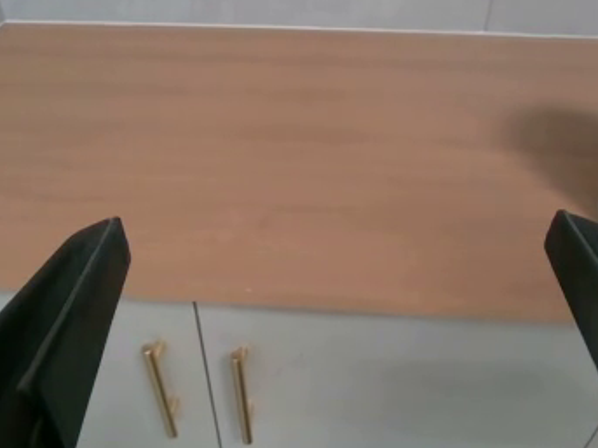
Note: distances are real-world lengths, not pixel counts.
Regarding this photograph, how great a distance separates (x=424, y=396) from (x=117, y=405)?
31.3 centimetres

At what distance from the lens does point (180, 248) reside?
477 millimetres

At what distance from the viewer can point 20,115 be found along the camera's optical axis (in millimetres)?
670

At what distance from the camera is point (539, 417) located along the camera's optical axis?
21.85 inches

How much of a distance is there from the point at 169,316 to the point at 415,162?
294 mm

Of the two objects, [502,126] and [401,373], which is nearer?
[401,373]

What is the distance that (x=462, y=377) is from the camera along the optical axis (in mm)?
513

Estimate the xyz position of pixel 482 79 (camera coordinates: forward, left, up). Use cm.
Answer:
(77.4, -24.4, 19.3)

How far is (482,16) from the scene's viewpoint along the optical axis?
89.7 cm

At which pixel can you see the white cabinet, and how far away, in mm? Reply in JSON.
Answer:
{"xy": [440, 445], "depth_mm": 602}

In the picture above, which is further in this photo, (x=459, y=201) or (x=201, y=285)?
(x=459, y=201)

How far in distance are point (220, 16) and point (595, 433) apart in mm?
774

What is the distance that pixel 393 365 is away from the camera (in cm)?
50.2

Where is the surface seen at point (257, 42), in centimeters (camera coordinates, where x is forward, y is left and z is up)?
(86.9, 6.4, 27.1)

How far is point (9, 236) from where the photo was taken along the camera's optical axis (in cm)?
49.0

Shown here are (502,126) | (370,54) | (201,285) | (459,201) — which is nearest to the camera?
(201,285)

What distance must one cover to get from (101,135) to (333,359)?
356 mm

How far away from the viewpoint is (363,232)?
0.499 metres
